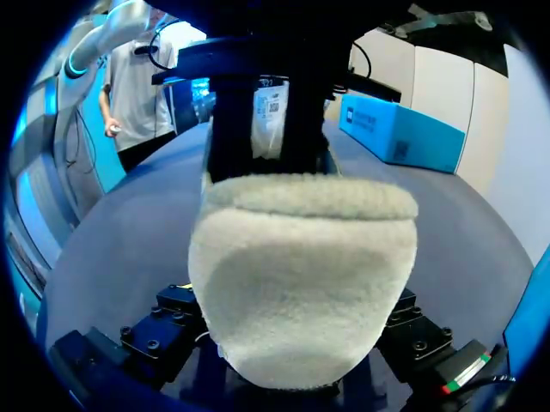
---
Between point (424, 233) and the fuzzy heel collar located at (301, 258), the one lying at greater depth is point (424, 233).
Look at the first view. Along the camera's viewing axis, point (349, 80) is 2.8 inches out.
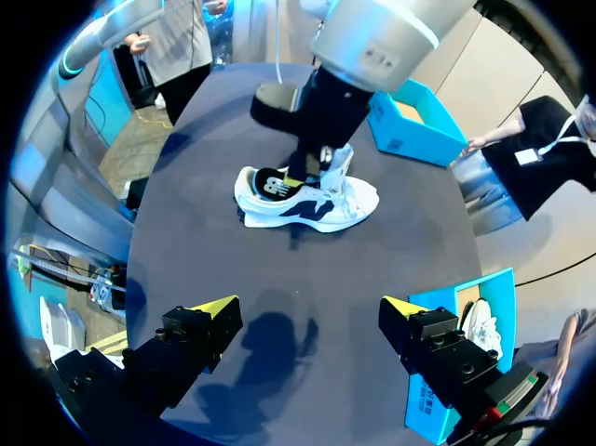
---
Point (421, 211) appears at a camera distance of 18.6 inches.
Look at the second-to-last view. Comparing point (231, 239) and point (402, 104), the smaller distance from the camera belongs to point (231, 239).
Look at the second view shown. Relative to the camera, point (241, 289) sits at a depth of 13.2 inches.
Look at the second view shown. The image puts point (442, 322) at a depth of 2.5 inches.
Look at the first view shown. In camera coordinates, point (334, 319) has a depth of 1.8 inches.
